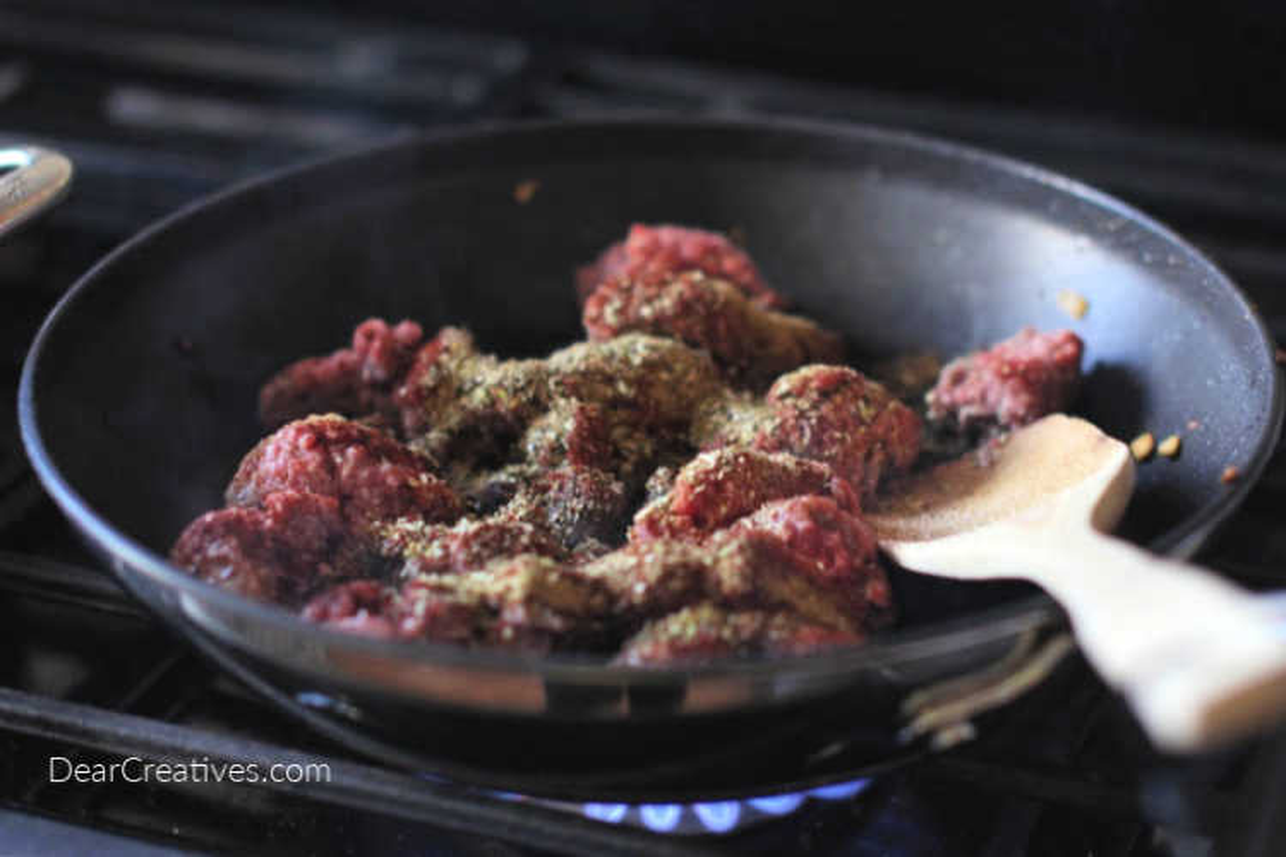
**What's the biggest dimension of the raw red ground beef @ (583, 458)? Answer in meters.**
My estimate is 0.190 meters.

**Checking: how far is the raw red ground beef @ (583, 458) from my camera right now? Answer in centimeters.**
That's 40.7 centimeters.

